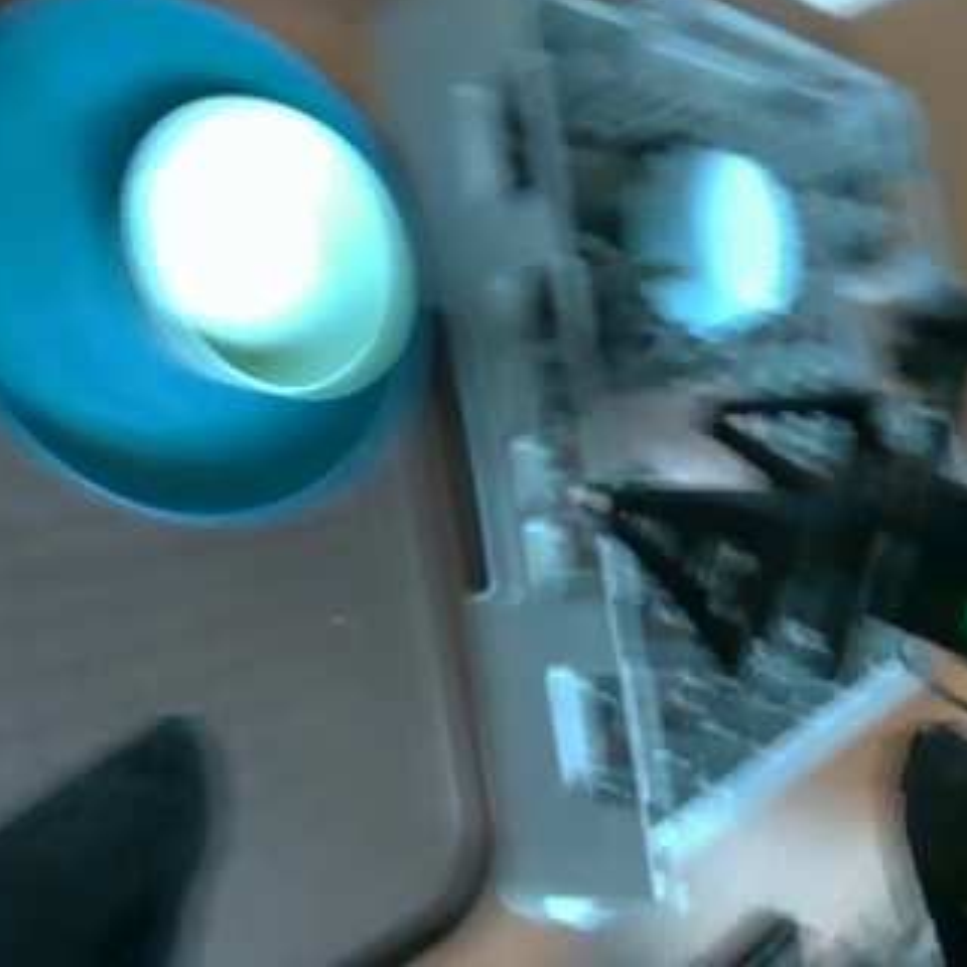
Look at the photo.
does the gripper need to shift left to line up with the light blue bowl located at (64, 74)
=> Yes.
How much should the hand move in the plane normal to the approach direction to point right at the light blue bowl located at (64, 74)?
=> Left 7.2 inches, up 1.2 inches.
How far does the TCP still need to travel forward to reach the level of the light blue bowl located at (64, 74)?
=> 12.4 inches.
